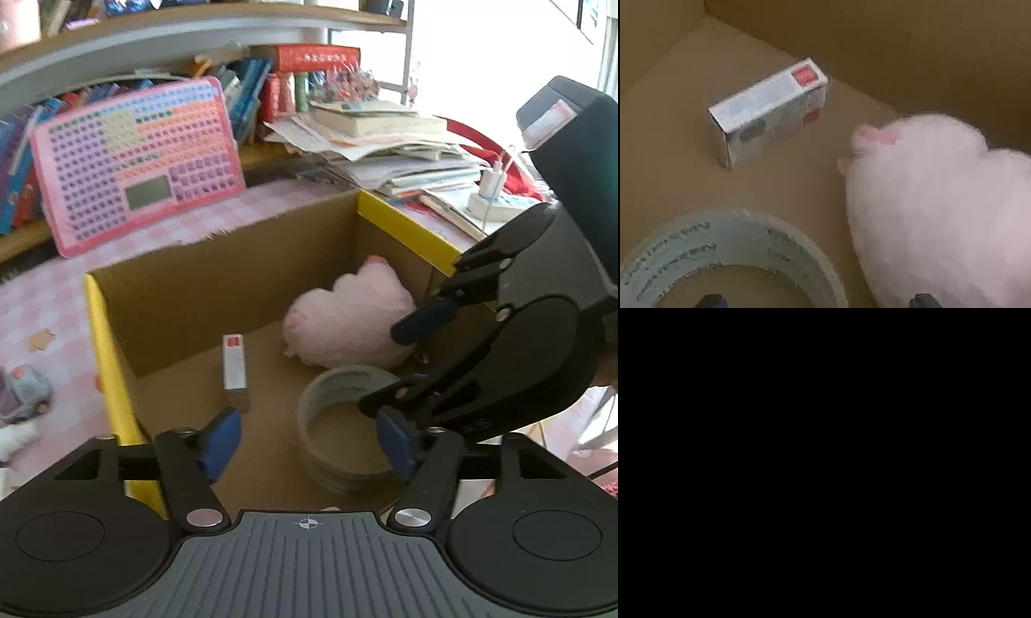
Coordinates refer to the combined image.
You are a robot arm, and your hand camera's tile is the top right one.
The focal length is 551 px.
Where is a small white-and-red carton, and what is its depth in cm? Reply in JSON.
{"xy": [772, 117], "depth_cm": 24.3}
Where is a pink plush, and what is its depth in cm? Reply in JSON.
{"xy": [966, 216], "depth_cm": 17.7}
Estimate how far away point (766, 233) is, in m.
0.203
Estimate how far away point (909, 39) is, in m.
0.235
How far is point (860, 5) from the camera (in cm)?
23.7
